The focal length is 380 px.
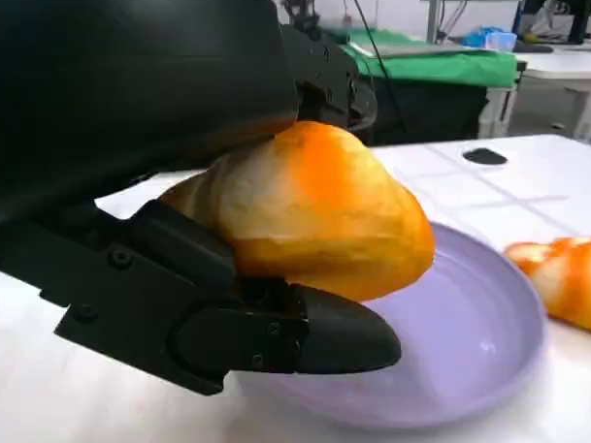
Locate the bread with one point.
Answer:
[310,211]

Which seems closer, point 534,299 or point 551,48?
point 534,299

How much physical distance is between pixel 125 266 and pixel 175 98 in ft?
0.123

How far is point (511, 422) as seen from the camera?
180 mm

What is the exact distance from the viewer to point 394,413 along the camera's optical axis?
0.599 ft

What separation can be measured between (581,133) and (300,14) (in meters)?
0.946

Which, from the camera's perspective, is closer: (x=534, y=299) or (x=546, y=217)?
(x=534, y=299)

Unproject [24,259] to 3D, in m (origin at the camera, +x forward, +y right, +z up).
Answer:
(0.074, -0.052, -0.007)

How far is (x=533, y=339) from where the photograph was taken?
7.89 inches

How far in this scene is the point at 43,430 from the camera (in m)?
0.184

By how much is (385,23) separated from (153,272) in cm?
221.0

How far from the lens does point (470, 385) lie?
0.194 metres

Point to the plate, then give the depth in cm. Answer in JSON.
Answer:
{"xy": [455, 342], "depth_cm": 22.4}

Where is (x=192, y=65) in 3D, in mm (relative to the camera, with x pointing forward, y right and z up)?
(67, -18, 27)

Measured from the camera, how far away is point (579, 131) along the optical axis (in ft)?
3.717

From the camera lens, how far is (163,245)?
8.6cm

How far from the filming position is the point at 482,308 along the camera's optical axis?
0.246 m

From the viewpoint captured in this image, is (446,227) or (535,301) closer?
(535,301)

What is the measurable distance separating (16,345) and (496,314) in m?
0.300
